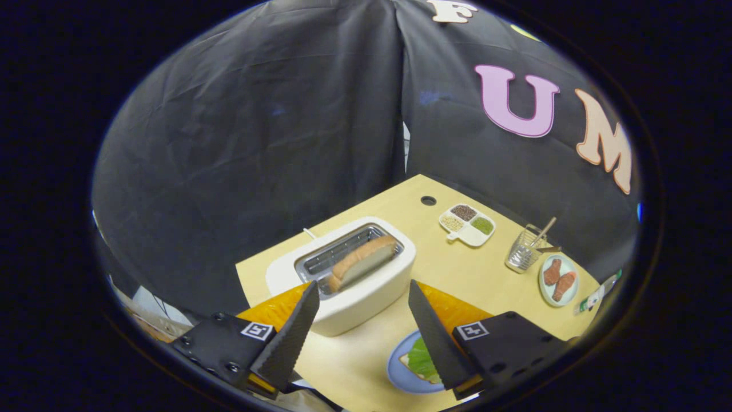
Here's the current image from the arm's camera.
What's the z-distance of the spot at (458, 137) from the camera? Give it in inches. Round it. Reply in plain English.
Seen from the camera, the spot at (458, 137) lies at a depth of 24 inches.
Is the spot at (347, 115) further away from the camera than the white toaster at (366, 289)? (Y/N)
Y
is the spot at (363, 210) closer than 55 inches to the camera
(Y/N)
Y
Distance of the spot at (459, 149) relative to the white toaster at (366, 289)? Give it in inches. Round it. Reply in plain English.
The distance separating the white toaster at (366, 289) and the spot at (459, 149) is roughly 27 inches.
